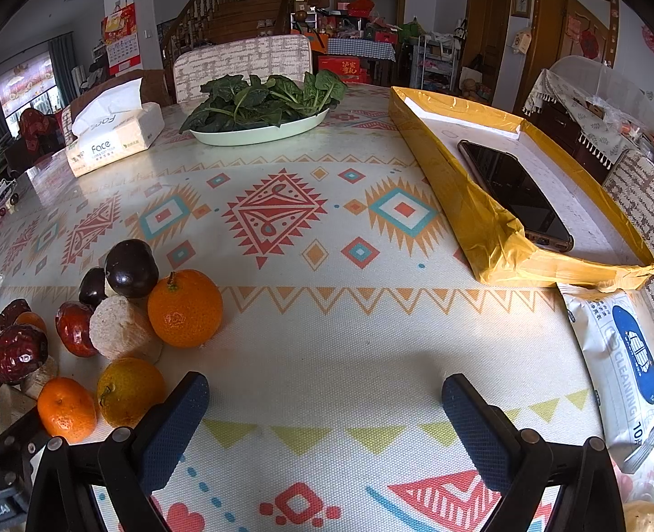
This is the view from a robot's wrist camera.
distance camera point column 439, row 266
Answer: 157 millimeters
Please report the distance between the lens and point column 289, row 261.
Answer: 158 millimeters
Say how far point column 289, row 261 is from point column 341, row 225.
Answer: 43 millimeters
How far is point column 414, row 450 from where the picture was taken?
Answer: 90 millimeters
